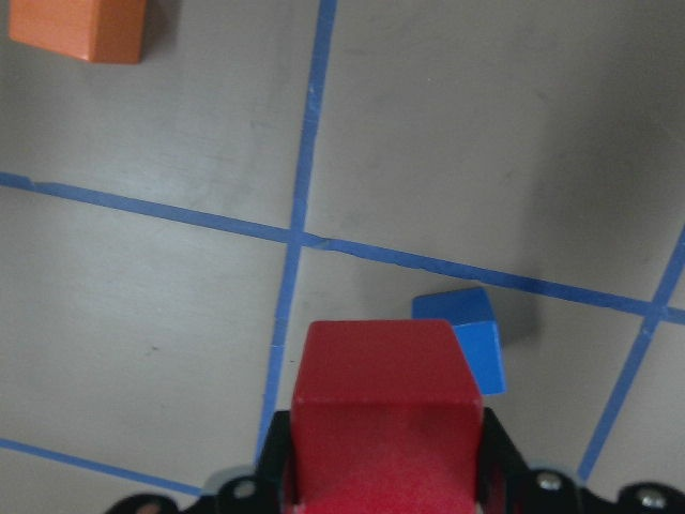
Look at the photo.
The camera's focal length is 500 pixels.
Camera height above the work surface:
31 cm
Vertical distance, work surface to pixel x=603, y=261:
0 cm
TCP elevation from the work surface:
18 cm
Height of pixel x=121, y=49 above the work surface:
2 cm
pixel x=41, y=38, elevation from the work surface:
5 cm
